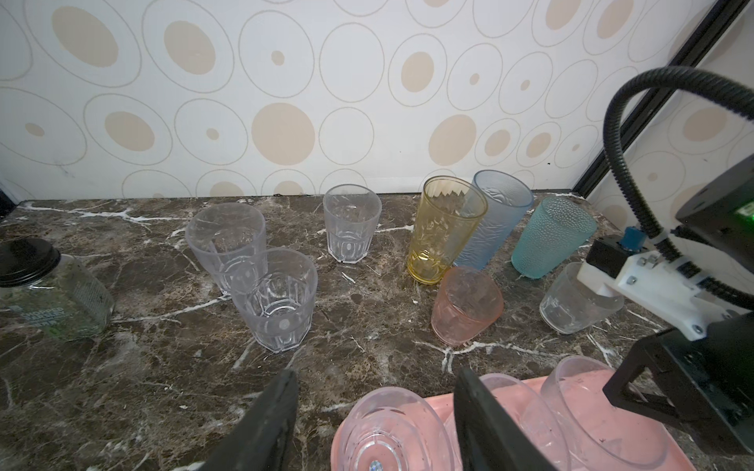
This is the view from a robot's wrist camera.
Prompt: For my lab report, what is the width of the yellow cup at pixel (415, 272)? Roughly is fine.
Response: 0.07m

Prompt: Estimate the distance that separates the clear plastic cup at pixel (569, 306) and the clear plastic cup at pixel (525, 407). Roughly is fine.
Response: 0.18m

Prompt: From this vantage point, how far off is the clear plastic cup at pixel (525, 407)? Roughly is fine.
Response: 0.24m

